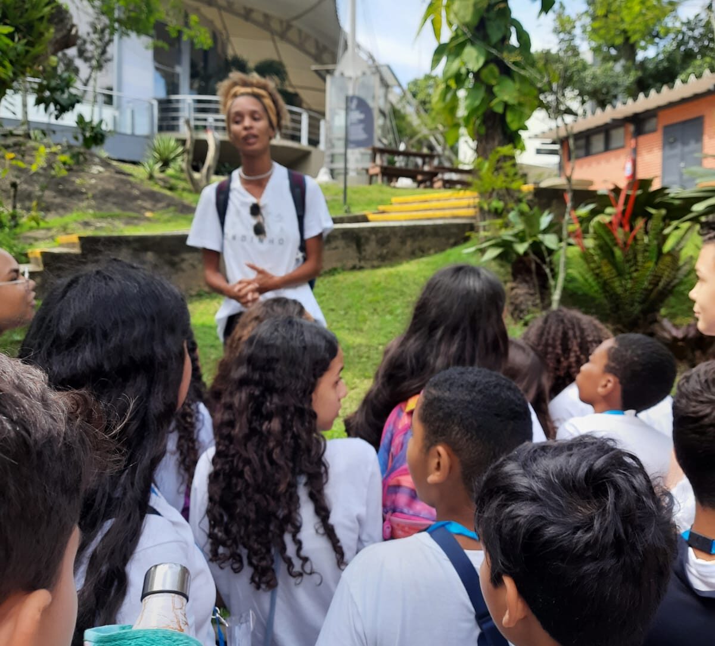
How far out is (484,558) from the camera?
3.98 feet

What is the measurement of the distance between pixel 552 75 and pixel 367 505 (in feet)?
15.7

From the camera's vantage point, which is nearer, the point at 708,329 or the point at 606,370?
the point at 708,329

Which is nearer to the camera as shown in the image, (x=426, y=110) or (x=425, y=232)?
(x=425, y=232)

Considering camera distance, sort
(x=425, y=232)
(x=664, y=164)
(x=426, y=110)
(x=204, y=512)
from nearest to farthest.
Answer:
1. (x=204, y=512)
2. (x=425, y=232)
3. (x=664, y=164)
4. (x=426, y=110)

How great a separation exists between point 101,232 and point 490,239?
15.6ft

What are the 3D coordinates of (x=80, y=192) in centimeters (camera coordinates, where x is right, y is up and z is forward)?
(-428, 201, 1037)

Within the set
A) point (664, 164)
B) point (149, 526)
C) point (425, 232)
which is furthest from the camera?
point (664, 164)

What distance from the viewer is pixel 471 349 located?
237 centimetres

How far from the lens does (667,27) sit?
7562 mm

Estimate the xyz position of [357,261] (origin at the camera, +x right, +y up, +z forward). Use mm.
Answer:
(-4, 724, 7965)

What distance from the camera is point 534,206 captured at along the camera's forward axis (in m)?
7.48

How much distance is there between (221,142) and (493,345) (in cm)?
1747

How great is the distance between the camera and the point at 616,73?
696 inches

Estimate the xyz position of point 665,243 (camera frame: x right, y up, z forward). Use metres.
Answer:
(2.82, 0.73, 6.16)

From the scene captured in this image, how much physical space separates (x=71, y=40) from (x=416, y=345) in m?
6.06

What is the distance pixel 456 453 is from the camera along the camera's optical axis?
1.60 meters

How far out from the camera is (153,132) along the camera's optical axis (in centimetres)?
1630

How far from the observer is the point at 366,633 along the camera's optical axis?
1.29 m

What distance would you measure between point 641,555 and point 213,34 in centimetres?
2628

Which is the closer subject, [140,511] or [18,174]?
[140,511]

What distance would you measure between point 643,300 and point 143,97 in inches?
598

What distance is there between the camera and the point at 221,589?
72.3 inches
